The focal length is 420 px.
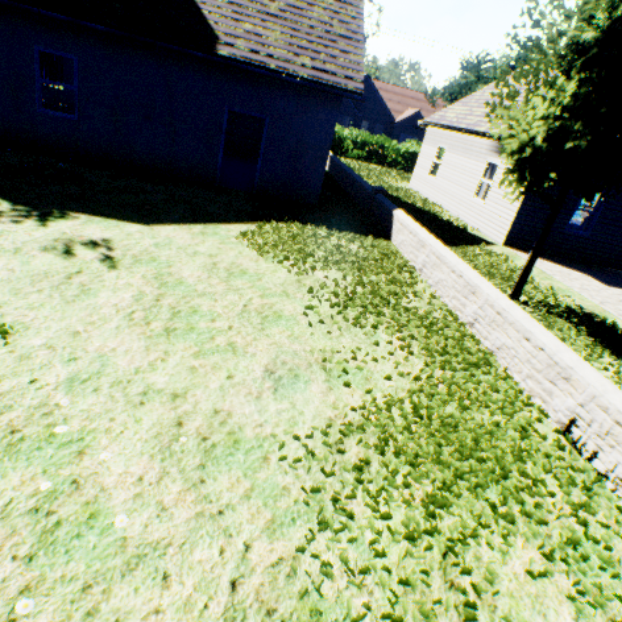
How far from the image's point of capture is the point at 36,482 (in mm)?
3065

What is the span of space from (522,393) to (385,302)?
2.65 meters

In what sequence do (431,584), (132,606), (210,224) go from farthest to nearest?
(210,224)
(431,584)
(132,606)

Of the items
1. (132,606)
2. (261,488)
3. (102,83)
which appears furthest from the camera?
(102,83)

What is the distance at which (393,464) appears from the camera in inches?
160

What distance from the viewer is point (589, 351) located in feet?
25.5

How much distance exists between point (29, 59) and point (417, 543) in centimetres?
1384

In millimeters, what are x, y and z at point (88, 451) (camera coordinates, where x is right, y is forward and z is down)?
(-1784, 3405, 1122)

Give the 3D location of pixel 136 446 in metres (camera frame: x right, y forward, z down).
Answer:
(-1.47, 3.56, 1.13)

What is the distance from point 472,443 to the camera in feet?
15.0

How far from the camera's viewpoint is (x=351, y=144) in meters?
31.3

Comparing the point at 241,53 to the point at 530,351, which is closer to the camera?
the point at 530,351

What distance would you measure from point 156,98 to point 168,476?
11.4 meters

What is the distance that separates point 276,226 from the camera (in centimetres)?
1028

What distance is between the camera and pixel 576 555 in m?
3.56

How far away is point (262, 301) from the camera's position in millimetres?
6549

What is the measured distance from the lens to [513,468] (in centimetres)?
441

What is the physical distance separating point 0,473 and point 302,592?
230cm

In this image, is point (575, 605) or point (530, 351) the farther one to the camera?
point (530, 351)

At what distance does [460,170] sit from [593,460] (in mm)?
16222

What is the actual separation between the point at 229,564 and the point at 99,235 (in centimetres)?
627

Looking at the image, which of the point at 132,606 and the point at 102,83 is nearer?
the point at 132,606

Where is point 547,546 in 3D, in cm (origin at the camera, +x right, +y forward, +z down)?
(202, 364, 201)
